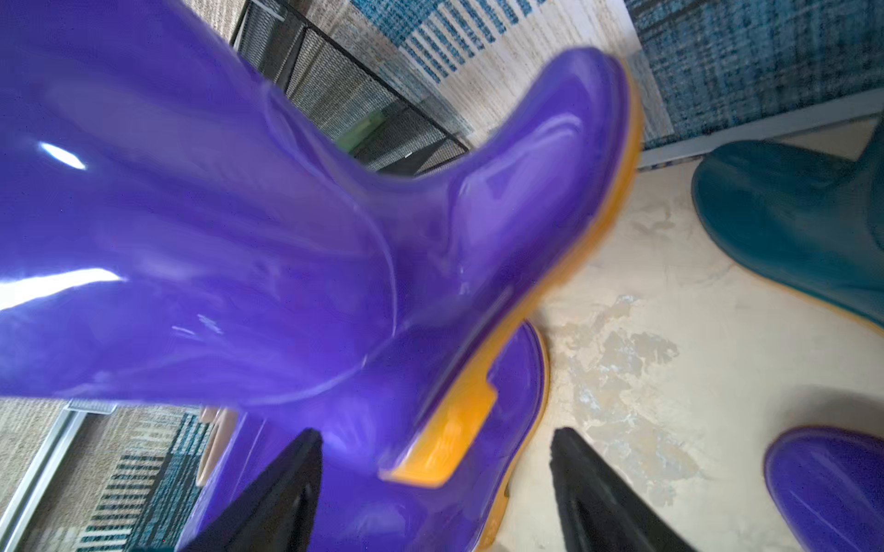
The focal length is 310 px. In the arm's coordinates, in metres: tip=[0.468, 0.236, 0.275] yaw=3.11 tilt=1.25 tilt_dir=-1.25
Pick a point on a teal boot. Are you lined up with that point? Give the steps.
Teal boot: pixel (790, 205)
Spot straight below the gripper: (678, 495)
Offset right in the picture ≈ 0.138 m
Offset up in the picture ≈ 0.139 m
Picture right, in the arm's axes = (cos(yaw), sin(yaw)) = (cos(3.11), sin(3.11)) = (-1.000, 0.032)
Picture up, in the arm's axes = (-sin(yaw), cos(yaw)) = (-0.032, -1.000)
Move = offset right × picture right + offset up × picture up = 0.138 × (-1.000, 0.032) + 0.139 × (-0.032, -1.000) = (-0.142, -0.135) m
New position = tip + move = (0.468, 0.236) + (-0.142, -0.135) = (0.326, 0.101) m
Distance to move = √((-0.142)² + (-0.135)²) = 0.196 m
Lined up (within 0.02 m)? 0.196 ≥ 0.02, so no
